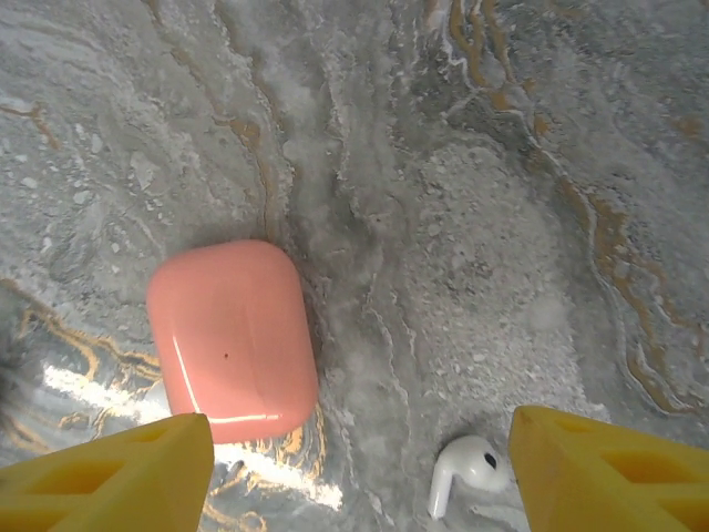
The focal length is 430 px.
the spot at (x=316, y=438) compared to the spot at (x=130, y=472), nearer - The spot at (x=130, y=472).
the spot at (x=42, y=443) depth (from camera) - 14.3 cm.
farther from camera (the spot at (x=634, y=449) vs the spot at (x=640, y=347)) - The spot at (x=640, y=347).
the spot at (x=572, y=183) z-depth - 13.8 cm.
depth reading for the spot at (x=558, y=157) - 13.7 cm.
